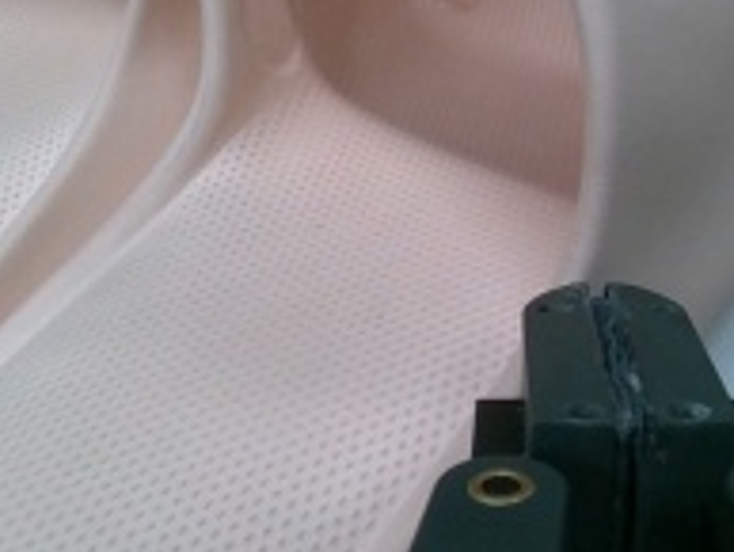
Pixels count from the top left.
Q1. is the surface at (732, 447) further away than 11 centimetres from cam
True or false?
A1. False

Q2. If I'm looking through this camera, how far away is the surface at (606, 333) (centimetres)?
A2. Around 9.4 centimetres

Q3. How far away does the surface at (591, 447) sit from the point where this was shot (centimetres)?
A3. Around 7.6 centimetres

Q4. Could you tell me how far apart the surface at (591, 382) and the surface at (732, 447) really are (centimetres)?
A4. Around 1.6 centimetres

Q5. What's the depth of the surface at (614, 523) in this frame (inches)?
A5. Around 3.0 inches

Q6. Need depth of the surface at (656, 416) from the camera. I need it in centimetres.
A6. Around 7.4 centimetres

